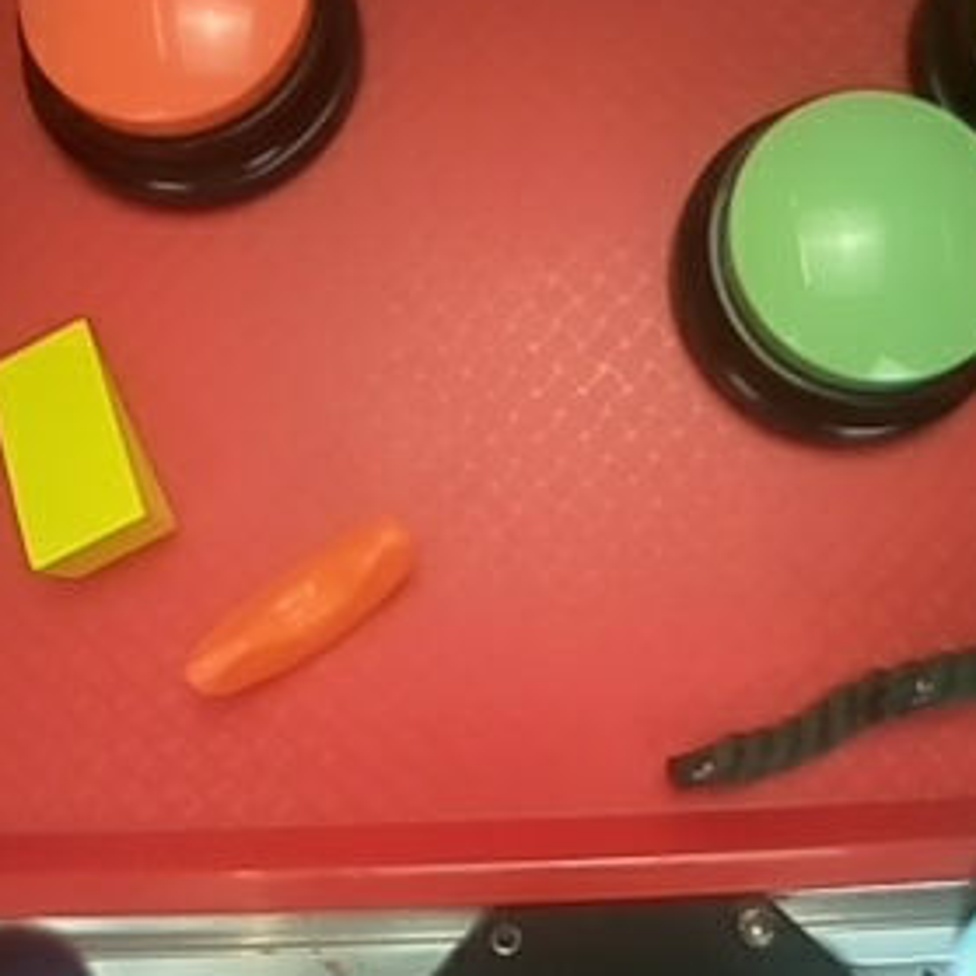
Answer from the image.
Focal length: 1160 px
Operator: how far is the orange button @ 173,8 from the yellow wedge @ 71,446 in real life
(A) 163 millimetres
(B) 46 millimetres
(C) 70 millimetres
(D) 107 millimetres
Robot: D
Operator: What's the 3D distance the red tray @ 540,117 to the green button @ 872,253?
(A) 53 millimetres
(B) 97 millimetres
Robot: B
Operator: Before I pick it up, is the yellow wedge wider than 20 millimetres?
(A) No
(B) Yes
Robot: B
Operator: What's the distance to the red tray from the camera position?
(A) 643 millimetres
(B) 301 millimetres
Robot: B
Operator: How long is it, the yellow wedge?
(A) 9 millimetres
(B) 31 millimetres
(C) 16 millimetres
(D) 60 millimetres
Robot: D
